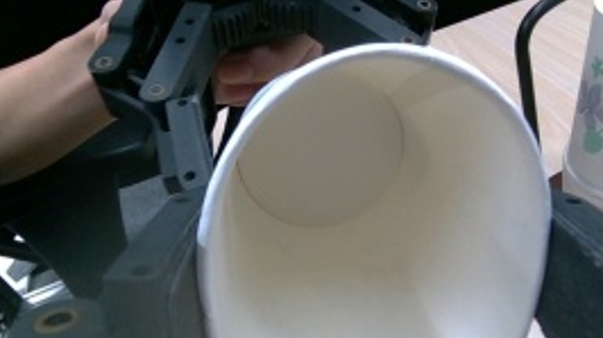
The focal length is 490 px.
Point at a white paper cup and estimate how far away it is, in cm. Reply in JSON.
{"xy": [375, 216], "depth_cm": 15.4}
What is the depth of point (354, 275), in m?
0.132
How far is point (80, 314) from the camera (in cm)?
6.5
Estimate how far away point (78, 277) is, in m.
0.480
